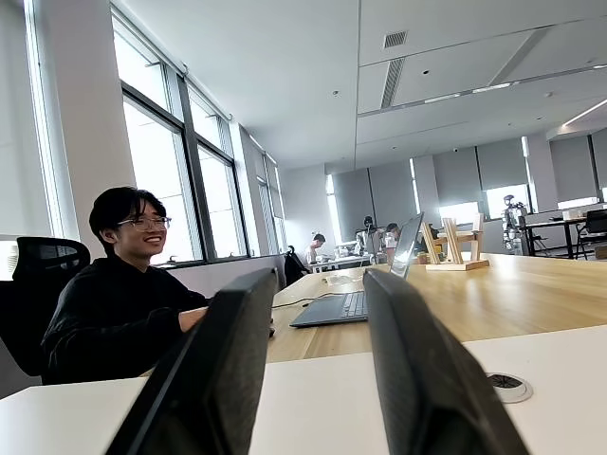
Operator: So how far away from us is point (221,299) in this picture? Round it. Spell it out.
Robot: seven centimetres
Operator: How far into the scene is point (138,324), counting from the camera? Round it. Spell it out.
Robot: sixty-nine centimetres
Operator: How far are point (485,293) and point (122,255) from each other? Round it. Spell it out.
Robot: one hundred one centimetres
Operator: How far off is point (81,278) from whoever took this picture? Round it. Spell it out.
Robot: eighty-three centimetres
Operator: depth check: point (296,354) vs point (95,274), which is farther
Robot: point (95,274)
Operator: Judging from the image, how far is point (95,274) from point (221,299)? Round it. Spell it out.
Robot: ninety-nine centimetres
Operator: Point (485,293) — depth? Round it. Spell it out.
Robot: sixty-five centimetres
